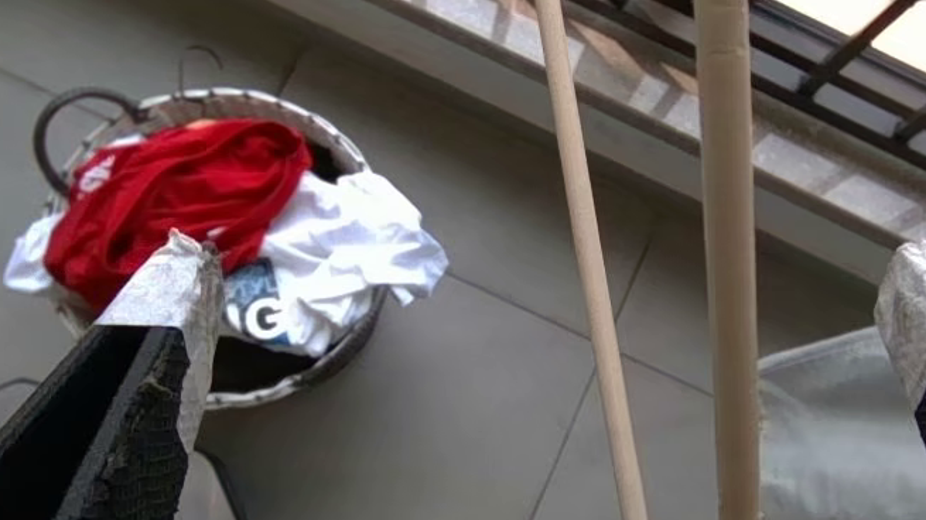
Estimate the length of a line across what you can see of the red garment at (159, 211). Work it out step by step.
Actual size ≈ 27.4 cm
Edge pixels: (46, 245), (305, 169)
Size in the image = √((305 − 46)² + (245 − 169)²) = 270 px
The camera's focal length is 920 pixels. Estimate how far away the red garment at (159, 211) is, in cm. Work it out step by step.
Distance = focal length × actual size ÷ size in the image = 920 × 27.4 ÷ 270 = 93.4 cm
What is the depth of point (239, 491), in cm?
131.5
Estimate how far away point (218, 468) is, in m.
1.075
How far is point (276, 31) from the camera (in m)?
1.416
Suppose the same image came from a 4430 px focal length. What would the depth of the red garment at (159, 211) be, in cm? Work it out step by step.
Distance = focal length × actual size ÷ size in the image = 4430 × 27.4 ÷ 270 = 449.6 cm
